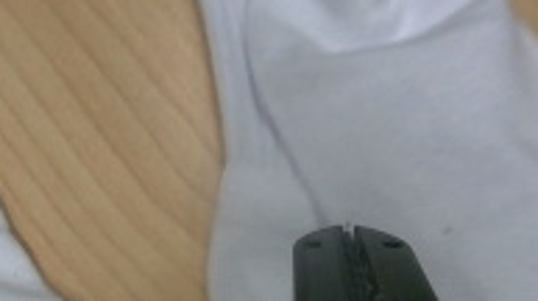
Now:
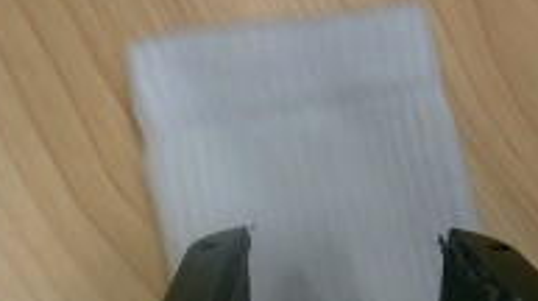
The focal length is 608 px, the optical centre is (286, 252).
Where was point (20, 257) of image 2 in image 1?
[109, 253]
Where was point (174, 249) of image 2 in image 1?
[247, 231]
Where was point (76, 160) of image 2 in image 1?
[147, 163]
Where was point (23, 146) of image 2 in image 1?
[98, 156]
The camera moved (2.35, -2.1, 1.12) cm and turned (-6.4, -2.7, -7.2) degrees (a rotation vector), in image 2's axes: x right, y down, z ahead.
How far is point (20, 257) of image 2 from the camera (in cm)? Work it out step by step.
In image 1: (109, 253)
Lens distortion: small
With the camera's turn undone = (109, 253) rotated by (6.4, 2.7, 7.2) degrees = (144, 165)
Disparity in x = 144 - 20 = 124 px
Pixels from centre = 144 - 286 = -142 px
Depth = (focal length * move right - pixels from centre * move ahead) / disparity = (608 * 2.35 - (-142) * 1.12) / 124 = (1428.8 - (-159.04)) / 124 = 1587.84 / 124 = 12.8 cm
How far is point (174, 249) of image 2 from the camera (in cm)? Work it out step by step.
In image 1: (247, 231)
Lens distortion: small
With the camera's turn undone = (247, 231) rotated by (6.4, 2.7, 7.2) degrees = (283, 160)
Disparity in x = 283 - 174 = 109 px
Pixels from centre = 283 - 286 = -3 px
Depth = (focal length * move right - pixels from centre * move ahead) / disparity = (608 * 2.35 - (-3) * 1.12) / 109 = (1428.8 - (-3.36)) / 109 = 1432.16 / 109 = 13.1 cm
